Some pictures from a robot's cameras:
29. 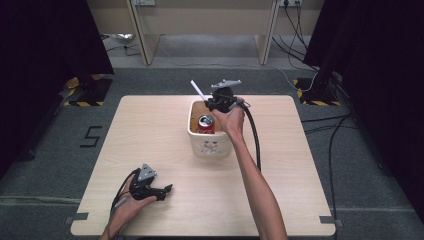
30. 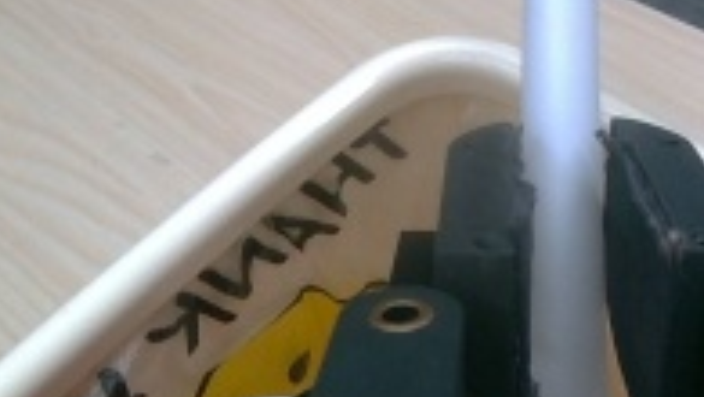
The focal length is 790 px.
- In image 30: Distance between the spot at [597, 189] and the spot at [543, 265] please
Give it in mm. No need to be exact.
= 14
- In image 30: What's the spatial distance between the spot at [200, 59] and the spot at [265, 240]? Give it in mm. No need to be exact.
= 252
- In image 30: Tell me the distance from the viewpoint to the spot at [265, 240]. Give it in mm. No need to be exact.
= 164
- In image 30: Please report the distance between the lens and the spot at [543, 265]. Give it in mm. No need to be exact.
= 95
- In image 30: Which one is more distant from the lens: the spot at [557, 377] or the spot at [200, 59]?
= spot at [200, 59]
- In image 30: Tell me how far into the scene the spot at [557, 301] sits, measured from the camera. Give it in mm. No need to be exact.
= 93
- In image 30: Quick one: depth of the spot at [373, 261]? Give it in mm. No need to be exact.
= 191
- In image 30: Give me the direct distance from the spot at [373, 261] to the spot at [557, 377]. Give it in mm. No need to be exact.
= 103
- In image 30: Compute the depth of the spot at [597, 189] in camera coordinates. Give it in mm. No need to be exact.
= 100
